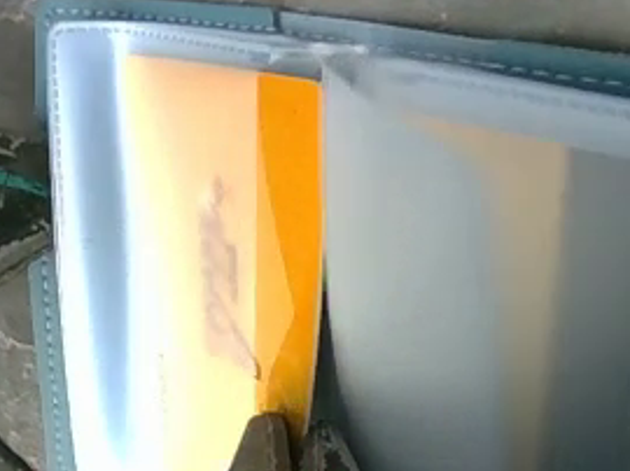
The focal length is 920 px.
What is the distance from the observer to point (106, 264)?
0.171 metres

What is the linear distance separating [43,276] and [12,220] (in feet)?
0.126

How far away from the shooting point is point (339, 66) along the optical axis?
0.130 meters

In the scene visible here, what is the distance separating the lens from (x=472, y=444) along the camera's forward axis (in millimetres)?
119

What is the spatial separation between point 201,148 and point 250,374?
0.038 meters

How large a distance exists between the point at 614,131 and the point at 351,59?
44mm

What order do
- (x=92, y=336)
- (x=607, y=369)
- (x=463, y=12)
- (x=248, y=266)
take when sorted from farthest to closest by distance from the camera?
(x=92, y=336) > (x=248, y=266) > (x=463, y=12) > (x=607, y=369)

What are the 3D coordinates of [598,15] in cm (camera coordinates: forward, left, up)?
(11.2, -3.4, 2.6)

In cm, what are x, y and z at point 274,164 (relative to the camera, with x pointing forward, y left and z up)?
(13.9, 0.6, 1.0)

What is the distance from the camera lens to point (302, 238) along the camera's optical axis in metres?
0.137

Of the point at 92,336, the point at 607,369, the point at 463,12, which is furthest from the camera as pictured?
the point at 92,336

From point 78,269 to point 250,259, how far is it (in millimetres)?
44

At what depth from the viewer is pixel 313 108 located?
13.2cm

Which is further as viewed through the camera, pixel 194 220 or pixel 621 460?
pixel 194 220

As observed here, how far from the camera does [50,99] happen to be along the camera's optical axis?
16.9 centimetres

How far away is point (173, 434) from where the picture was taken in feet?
0.564

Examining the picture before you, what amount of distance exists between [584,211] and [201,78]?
71 millimetres

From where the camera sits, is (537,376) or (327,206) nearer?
(537,376)

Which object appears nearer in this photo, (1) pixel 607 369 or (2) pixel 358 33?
(1) pixel 607 369

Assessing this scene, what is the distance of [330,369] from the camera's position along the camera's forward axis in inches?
5.37

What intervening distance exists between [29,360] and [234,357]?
0.336 feet

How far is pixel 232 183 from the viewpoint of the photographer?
0.147m

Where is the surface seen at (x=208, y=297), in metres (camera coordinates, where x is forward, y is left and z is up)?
(0.156, 0.018, -0.011)
